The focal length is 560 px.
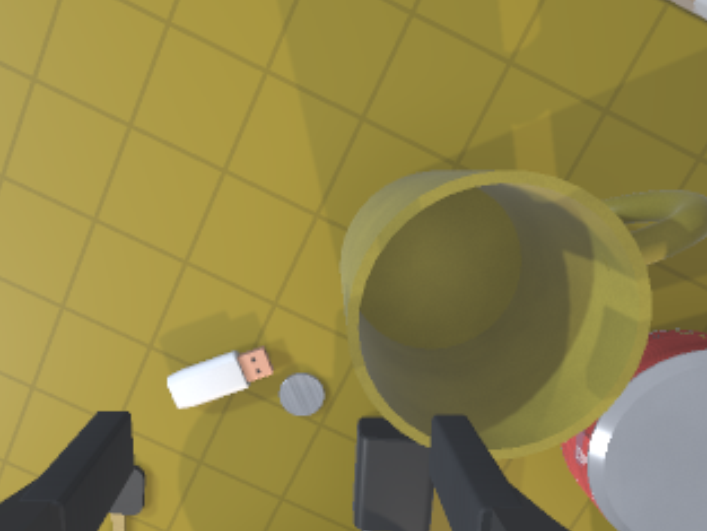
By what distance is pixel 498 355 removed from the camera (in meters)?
0.212

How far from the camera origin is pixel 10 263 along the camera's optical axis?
8.99 inches

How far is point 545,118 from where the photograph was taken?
0.230m

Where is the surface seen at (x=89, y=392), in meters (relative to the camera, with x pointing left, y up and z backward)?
(0.120, -0.057, -0.239)

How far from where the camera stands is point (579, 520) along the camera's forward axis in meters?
0.259

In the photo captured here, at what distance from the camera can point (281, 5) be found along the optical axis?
21.9 cm

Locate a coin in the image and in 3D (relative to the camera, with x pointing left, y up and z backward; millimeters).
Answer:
(301, 394), at (24, -57, -241)

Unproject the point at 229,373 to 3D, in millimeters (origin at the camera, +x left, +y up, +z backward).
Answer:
(54, -47, -231)

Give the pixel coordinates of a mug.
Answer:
[504, 299]

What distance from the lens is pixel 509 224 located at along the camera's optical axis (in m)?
0.232

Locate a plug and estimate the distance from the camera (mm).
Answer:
[391, 484], 229 mm

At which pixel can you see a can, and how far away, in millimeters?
[701, 446], 217 millimeters

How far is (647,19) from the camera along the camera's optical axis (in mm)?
227

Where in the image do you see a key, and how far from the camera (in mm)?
(123, 509), 245 mm

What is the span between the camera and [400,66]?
22.5 cm
